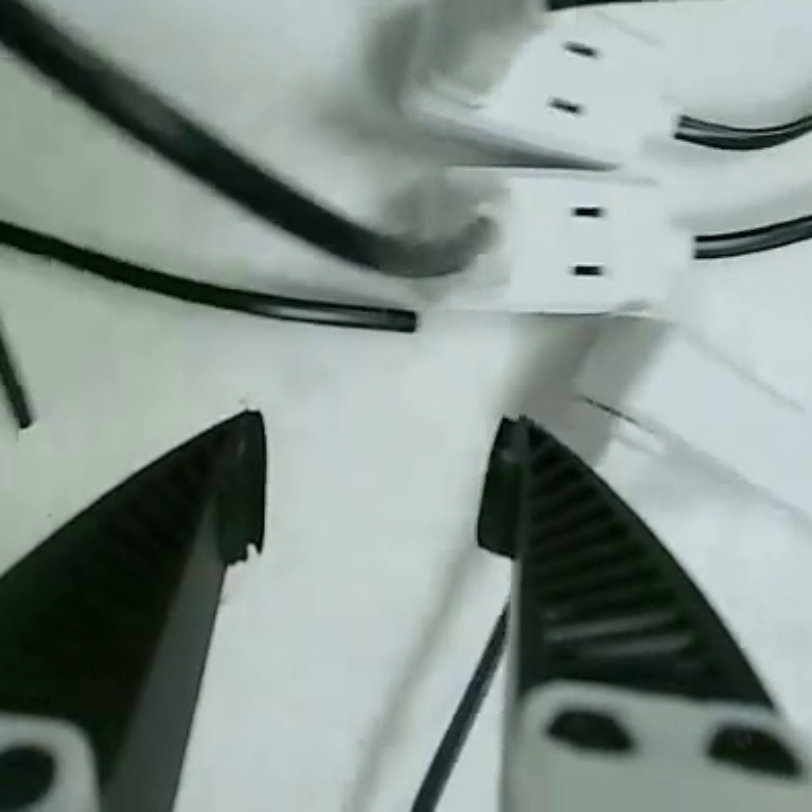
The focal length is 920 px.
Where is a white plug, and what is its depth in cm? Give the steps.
Pixel: (571, 74)
Opposite edges: (418, 37), (666, 92)
Apparent span = sqrt((666 - 418)^2 + (92 - 37)^2) = 254 px
Real span ≈ 5.1 cm
Distance from the camera = focal length * real span / apparent span = 920 * 5.1 / 254 = 18.5 cm
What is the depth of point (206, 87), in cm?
19.7
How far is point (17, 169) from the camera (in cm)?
19.5
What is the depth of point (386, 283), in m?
0.200
